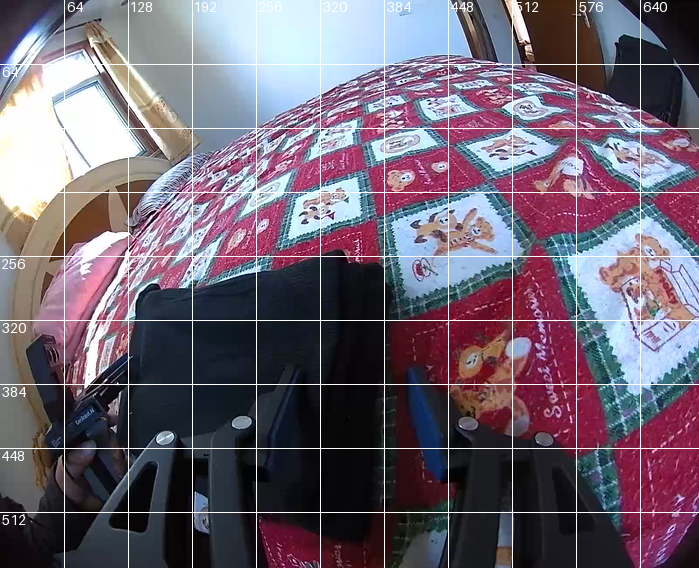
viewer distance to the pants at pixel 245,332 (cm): 14.5
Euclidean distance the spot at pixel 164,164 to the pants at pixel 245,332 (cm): 204.1
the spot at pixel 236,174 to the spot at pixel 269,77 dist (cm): 188.4
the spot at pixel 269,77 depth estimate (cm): 157.3
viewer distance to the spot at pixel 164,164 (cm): 138.5
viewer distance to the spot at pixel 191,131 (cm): 144.9
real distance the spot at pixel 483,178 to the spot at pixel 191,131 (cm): 216.8
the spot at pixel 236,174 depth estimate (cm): 56.9
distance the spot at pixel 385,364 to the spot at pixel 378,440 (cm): 3.7
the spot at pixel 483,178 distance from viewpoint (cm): 17.8
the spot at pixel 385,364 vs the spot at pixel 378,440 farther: spot at pixel 385,364
